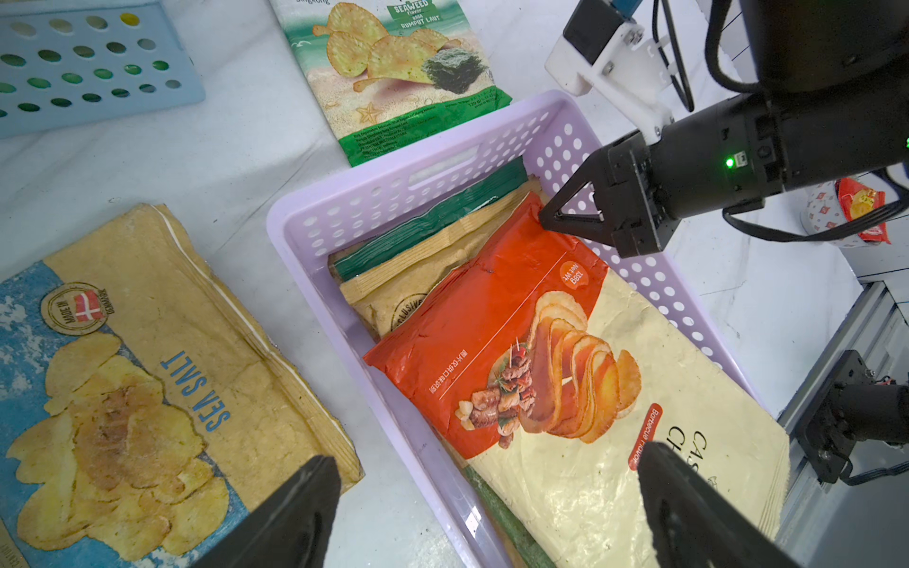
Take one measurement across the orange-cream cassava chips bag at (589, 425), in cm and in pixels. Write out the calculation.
Physical size ≈ 17.0 cm
Endpoints: (508, 505), (682, 335)
Apparent size = √((682 - 508)² + (505 - 335)²) = 243 px
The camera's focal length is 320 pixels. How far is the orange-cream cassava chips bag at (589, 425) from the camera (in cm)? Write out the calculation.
Depth = focal length × physical size / apparent size = 320 × 17.0 / 243 = 22.4 cm
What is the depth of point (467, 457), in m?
0.19
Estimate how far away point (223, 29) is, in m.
0.26
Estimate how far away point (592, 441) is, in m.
0.21
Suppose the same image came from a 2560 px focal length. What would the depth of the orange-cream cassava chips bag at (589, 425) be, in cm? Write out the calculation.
Depth = focal length × physical size / apparent size = 2560 × 17.0 / 243 = 179.1 cm
